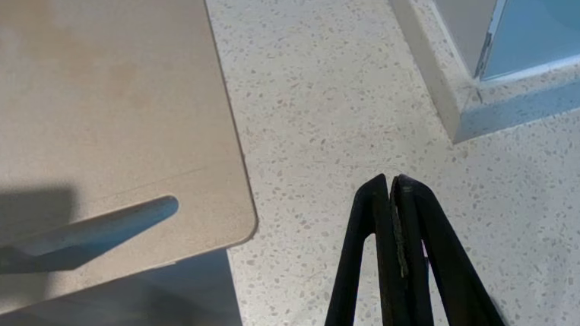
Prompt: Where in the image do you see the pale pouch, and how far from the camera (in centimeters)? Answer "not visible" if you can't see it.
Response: not visible

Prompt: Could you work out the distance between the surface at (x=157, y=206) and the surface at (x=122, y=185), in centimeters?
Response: That's roughly 3 cm.

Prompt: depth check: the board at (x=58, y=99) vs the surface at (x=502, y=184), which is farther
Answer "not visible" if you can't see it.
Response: The board at (x=58, y=99) is deeper.

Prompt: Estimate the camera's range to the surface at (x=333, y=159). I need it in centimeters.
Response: About 34 cm.

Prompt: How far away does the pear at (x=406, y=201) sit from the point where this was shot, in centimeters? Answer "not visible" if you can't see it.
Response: not visible

